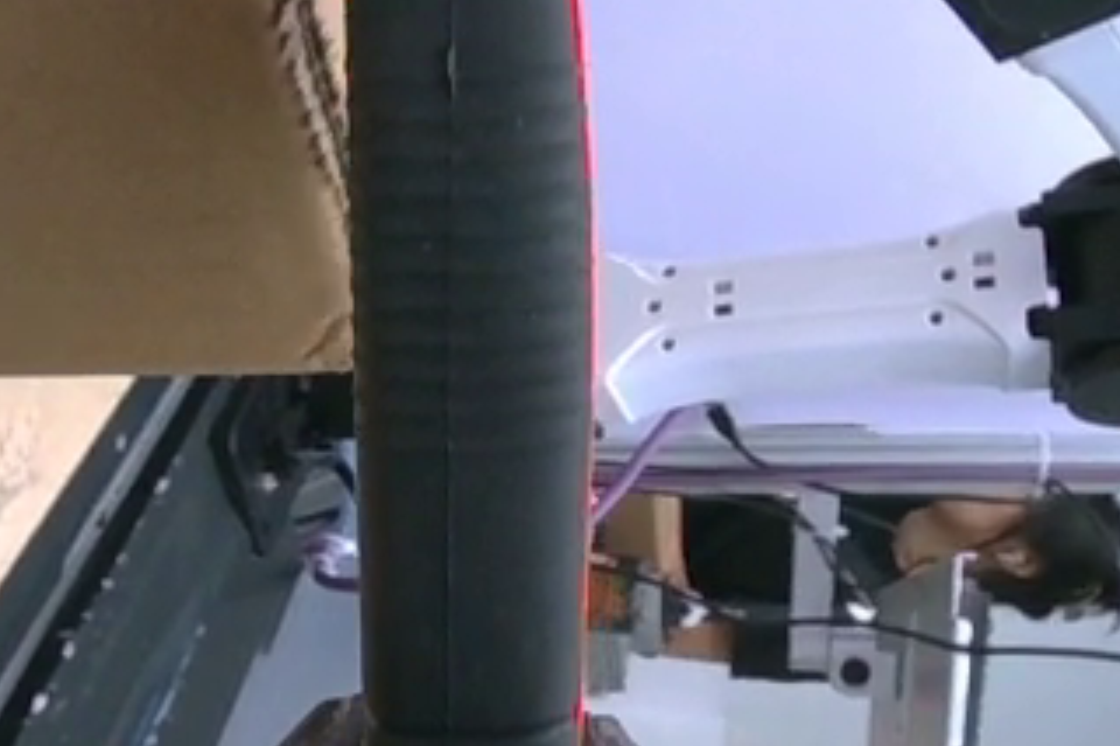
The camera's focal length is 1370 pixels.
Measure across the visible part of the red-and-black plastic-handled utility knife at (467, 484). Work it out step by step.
Actual size: about 1.7 cm
Edge pixels: (363, 487), (587, 482)
Apparent size = sqrt((587 - 363)^2 + (487 - 482)^2) = 224 px
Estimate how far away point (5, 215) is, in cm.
14.4
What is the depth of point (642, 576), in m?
1.26
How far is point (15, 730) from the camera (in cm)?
43.1
